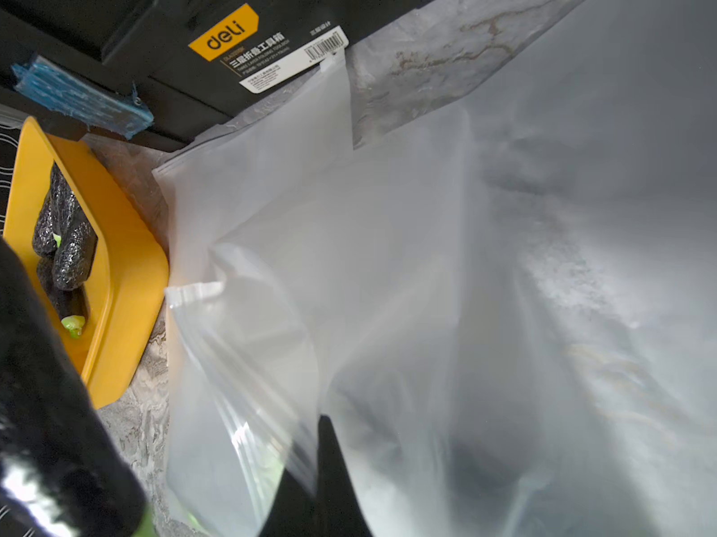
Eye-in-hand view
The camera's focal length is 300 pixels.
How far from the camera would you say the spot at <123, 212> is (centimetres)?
The depth is 30.9 centimetres.
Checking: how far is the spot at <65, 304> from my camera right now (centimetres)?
Maybe 37.9 centimetres.
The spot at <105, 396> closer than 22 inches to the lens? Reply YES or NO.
YES.
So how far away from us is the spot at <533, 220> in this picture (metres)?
0.174 metres from the camera.
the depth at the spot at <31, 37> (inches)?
Close to 5.5 inches.
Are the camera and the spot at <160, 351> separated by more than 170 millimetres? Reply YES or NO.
YES.
